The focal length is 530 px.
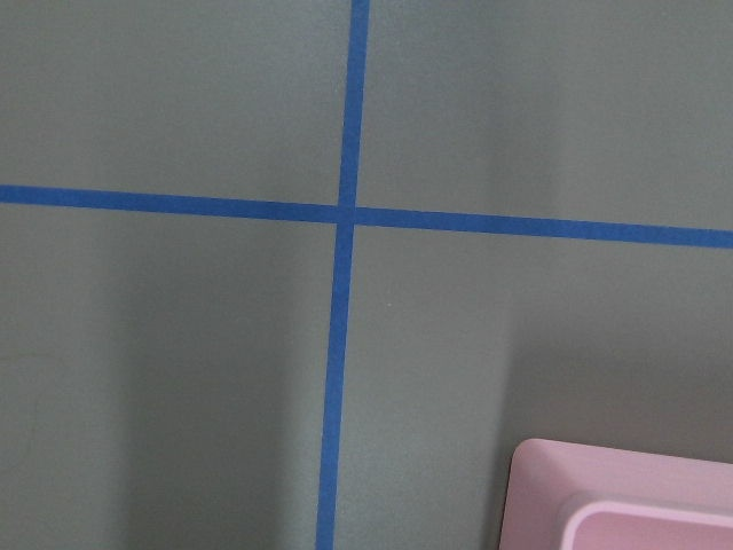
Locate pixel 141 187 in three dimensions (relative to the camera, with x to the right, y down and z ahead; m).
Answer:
(-0.126, -0.048, 0.294)

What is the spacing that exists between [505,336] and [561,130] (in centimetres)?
11.9

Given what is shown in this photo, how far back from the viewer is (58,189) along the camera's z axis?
294 millimetres

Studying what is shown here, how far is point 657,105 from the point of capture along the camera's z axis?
0.965 ft

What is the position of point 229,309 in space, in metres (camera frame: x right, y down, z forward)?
(-0.077, 0.021, 0.296)

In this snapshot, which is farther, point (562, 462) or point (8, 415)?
point (8, 415)

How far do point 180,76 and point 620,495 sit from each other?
294 mm

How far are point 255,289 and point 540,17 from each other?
21.8cm

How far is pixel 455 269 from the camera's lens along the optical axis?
296 millimetres

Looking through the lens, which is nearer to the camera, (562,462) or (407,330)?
(562,462)

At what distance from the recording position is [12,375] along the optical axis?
297 millimetres

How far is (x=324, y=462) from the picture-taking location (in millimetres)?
299

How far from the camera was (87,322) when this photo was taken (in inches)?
11.66

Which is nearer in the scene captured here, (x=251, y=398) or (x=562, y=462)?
(x=562, y=462)

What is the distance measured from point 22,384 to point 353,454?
19.1 centimetres

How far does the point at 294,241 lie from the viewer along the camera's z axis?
0.295 metres

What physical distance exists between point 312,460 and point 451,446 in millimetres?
79

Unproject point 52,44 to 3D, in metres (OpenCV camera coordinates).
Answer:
(-0.174, -0.127, 0.291)

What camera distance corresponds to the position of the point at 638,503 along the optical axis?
20.1 centimetres

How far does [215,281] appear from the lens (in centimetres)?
29.6

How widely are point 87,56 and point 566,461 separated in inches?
12.92
